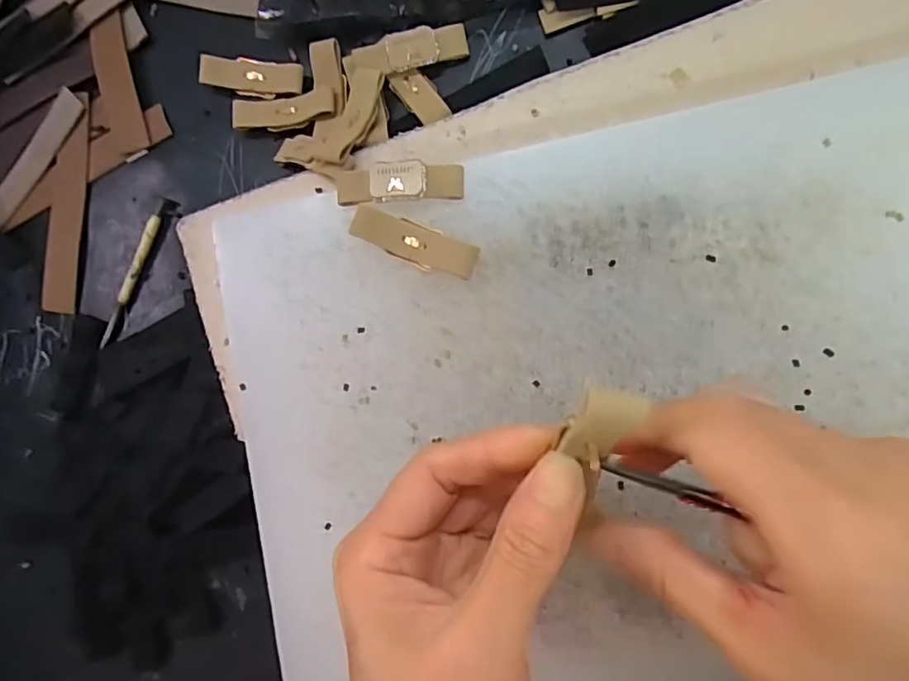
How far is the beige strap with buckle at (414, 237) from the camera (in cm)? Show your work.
Edges: (352, 219), (474, 266)
True span across the line of sight ≈ 6.0 cm
Apparent span = √((474 − 352)² + (266 − 219)²) = 131 px
Focal length ≈ 560 px
Distance from the camera = focal length × true span ÷ apparent span = 560 × 6.0 ÷ 131 = 25.6 cm
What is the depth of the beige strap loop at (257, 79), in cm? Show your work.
Edges: (198, 72), (303, 83)
True span across the line of sight ≈ 5.9 cm
Apparent span = √((303 − 198)² + (83 − 72)²) = 106 px
Distance from the camera = focal length × true span ÷ apparent span = 560 × 5.9 ÷ 106 = 31.2 cm
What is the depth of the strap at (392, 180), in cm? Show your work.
Edges: (335, 186), (464, 178)
True span across the line of sight ≈ 5.9 cm
Apparent span = √((464 − 335)² + (186 − 178)²) = 129 px
Distance from the camera = focal length × true span ÷ apparent span = 560 × 5.9 ÷ 129 = 25.6 cm
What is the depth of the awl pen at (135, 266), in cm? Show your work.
Edges: (173, 200), (98, 348)
True span across the line of sight ≈ 9.6 cm
Apparent span = √((173 − 98)² + (348 − 200)²) = 166 px
Distance from the camera = focal length × true span ÷ apparent span = 560 × 9.6 ÷ 166 = 32.4 cm
